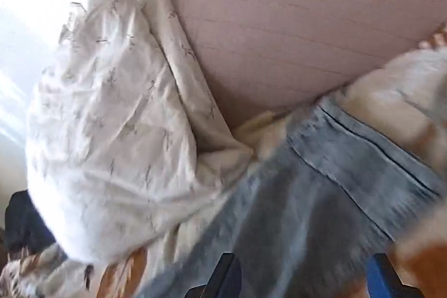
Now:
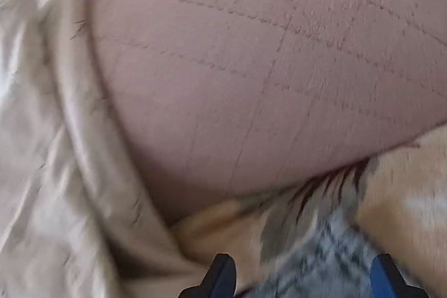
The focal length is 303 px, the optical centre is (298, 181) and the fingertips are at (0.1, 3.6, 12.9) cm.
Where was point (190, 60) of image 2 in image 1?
[240, 26]
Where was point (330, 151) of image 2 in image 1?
[326, 73]
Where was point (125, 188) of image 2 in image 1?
[203, 96]
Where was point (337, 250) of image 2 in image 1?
[326, 116]
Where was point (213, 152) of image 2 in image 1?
[255, 77]
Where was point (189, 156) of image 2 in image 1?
[240, 79]
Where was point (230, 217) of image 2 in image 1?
[268, 120]
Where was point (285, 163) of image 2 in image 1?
[299, 82]
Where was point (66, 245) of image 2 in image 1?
[165, 127]
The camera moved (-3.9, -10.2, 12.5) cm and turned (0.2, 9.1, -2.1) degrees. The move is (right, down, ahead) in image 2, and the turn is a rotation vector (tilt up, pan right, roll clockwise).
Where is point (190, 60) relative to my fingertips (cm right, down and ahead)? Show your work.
Same point in image 1: (240, 26)
Lens distortion: too large to triangulate
Estimated depth ≈ 15.4 cm
Right of the camera ≈ -6.2 cm
Down from the camera ≈ -6.9 cm
Offset = (right, down, depth) - fingertips = (-6.2, -6.9, 15.4) - (0.1, 3.6, 12.9) = (-6.3, -10.5, 2.5) cm
Between the fingers? no
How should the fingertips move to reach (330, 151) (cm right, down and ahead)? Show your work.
Same point in image 1: (326, 73)
Lens distortion: too large to triangulate
Estimated depth ≈ 19.5 cm
Right of the camera = (x - centre x) × depth / focal length = (330 - 298) × 19.5 / 303 = 2.1 cm
Down from the camera = (y - centre y) × depth / focal length = (151 - 181) × 19.5 / 303 = -1.9 cm
Offset = (right, down, depth) - fingertips = (2.1, -1.9, 19.5) - (0.1, 3.6, 12.9) = (2.0, -5.5, 6.6) cm
Between the fingers? no
